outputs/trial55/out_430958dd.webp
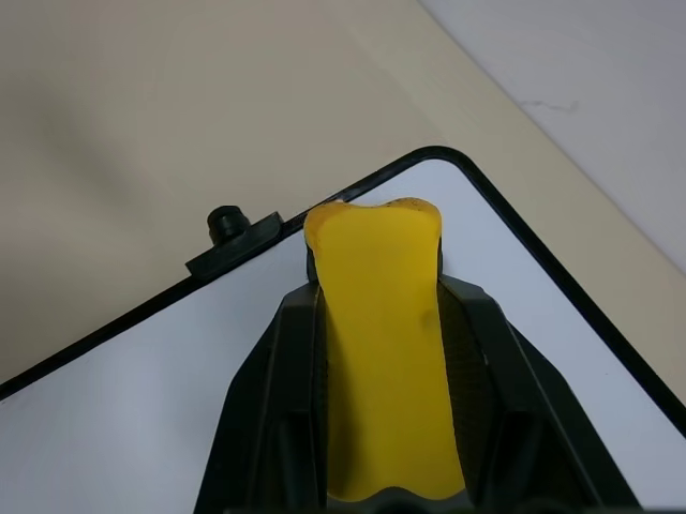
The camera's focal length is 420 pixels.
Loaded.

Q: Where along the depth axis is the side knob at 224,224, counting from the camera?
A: 5.2 inches.
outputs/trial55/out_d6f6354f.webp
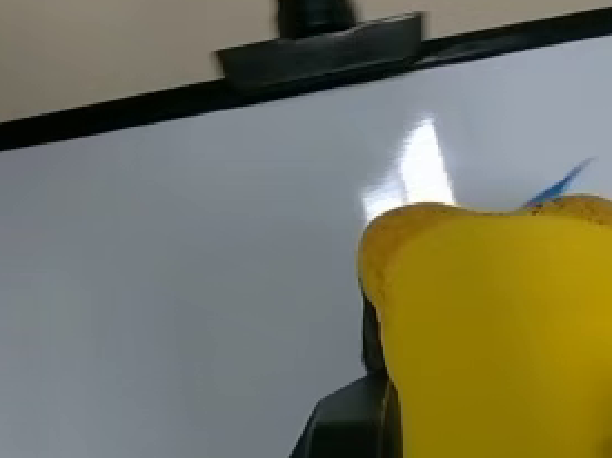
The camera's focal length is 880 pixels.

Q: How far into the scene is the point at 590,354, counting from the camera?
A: 3.5 inches.
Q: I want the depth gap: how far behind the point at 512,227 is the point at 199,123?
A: 1.6 inches.
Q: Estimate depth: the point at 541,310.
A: 3.6 inches.
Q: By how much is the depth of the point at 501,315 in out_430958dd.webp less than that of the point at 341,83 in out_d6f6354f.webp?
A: 2.4 inches.
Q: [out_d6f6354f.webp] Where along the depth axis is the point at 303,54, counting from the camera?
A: 5.5 inches.
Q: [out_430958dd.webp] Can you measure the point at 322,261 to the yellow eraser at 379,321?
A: 0.8 inches.
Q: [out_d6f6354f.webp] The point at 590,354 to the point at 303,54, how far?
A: 2.8 inches.
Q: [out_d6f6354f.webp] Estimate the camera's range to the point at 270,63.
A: 5.5 inches.
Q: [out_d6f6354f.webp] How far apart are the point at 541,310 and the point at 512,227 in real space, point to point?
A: 0.4 inches.
